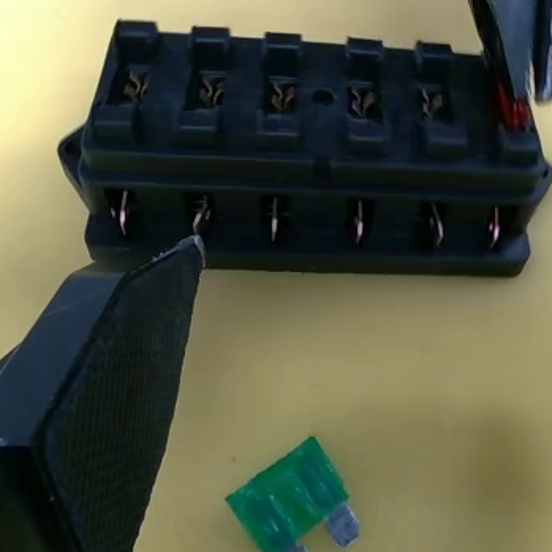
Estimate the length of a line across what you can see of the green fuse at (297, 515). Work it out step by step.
Physical size ≈ 1.7 cm
Endpoints: (256, 545), (342, 483)
Size in the image = sqrt((342 - 256)^2 + (545 - 483)^2) = 106 px
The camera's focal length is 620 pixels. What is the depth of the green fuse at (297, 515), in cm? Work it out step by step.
Distance = focal length * physical size / size in the image = 620 * 1.7 / 106 = 9.9 cm
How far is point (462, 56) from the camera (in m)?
0.136
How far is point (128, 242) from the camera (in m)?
0.130
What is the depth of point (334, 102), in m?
0.130
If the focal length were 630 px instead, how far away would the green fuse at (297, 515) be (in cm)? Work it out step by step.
Distance = focal length * physical size / size in the image = 630 * 1.7 / 106 = 10.1 cm
